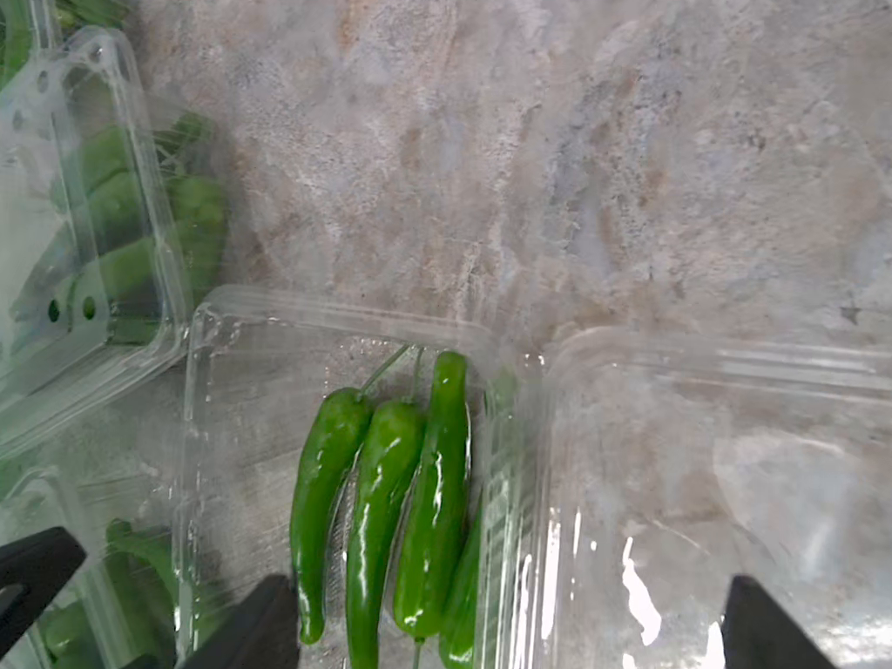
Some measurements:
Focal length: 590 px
Quick one: fingertip distance to the curved green pepper seen at x=430, y=550? Report lengths in centimetres. Just the number.
Answer:
12.6
